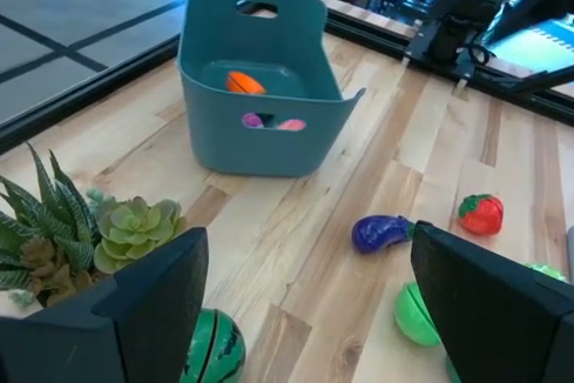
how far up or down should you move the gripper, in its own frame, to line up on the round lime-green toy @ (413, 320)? Down 6.2in
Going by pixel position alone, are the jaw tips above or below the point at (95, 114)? Below
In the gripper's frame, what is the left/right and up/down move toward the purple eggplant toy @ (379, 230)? Right 3.7in, then down 4.8in
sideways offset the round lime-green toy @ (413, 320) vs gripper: Right 4.1in
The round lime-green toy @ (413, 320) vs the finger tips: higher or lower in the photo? Lower
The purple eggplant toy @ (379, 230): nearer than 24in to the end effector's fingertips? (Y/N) Y
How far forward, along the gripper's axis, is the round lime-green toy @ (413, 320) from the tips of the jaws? 5.9in
